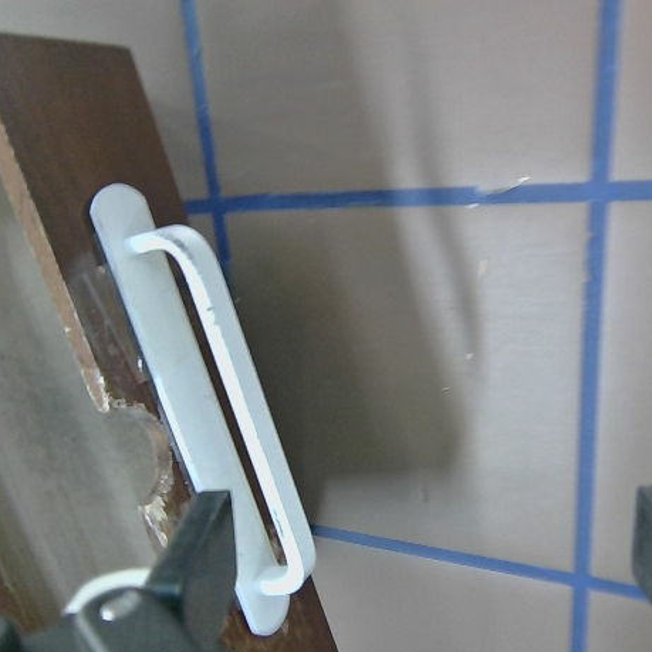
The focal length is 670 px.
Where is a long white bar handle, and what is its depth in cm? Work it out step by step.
Location: (135, 245)
Edges: (136, 191), (288, 596)
Size in pixels = sqrt((288 - 136)^2 + (596 - 191)^2) = 433 px
Physical size: about 18.0 cm
Distance = focal length * physical size / size in pixels = 670 * 18.0 / 433 = 27.9 cm
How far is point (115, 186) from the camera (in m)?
0.257
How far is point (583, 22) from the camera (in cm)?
30.7
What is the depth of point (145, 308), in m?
0.258
